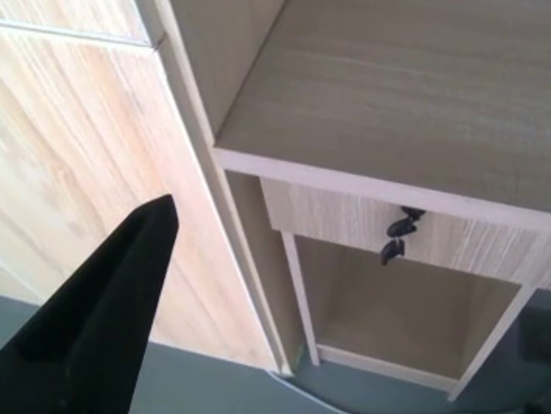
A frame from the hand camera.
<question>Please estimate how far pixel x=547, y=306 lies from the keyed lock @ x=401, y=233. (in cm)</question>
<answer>79.1</answer>
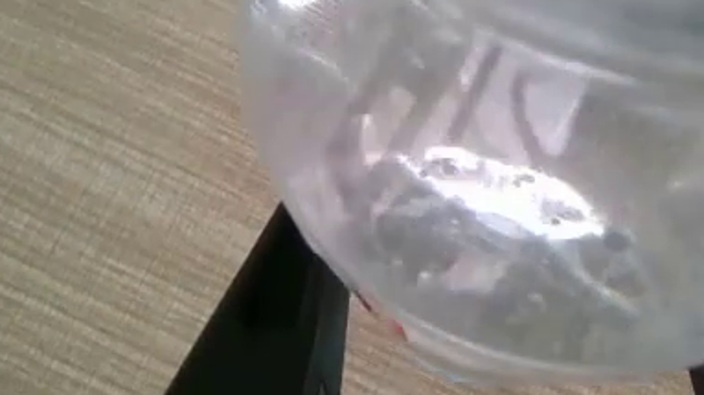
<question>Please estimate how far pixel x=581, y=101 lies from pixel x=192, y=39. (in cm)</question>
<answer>14.3</answer>
